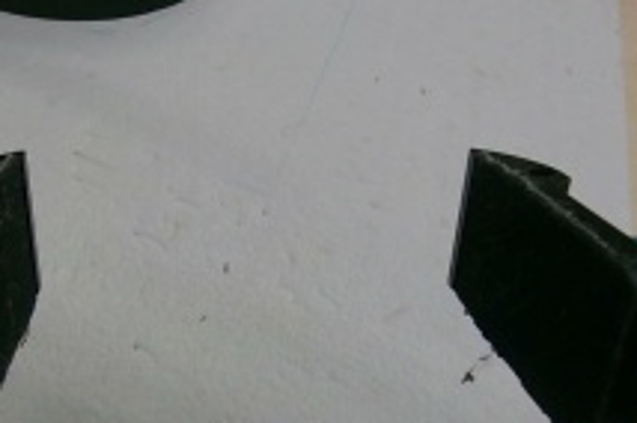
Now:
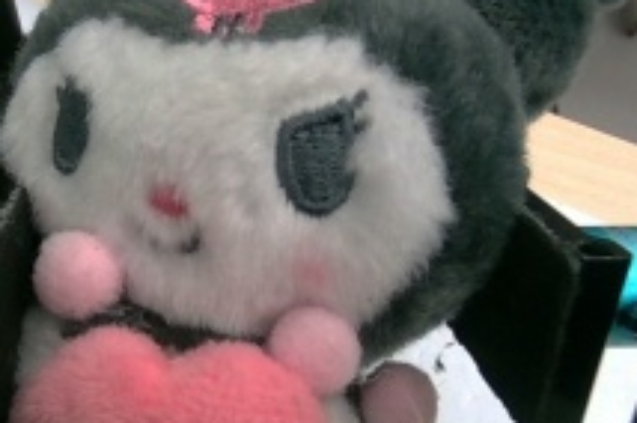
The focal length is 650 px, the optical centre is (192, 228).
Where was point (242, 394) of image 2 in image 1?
out of view
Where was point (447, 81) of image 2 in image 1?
out of view
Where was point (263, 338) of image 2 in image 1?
out of view
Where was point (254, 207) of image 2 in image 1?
out of view
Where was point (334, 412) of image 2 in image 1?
out of view
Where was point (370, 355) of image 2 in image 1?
on the gripper
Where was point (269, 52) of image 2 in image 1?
out of view
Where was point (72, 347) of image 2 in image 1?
out of view
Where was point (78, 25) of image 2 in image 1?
out of view
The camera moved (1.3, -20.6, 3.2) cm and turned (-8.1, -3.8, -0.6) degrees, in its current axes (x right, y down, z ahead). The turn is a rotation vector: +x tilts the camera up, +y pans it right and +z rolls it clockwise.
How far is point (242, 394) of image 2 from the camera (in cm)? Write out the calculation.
Same point in image 1: out of view, so can't triangulate
Depth: about 7.1 cm
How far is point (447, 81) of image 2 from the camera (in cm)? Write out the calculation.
Same point in image 1: out of view, so can't triangulate
Depth: about 7.8 cm
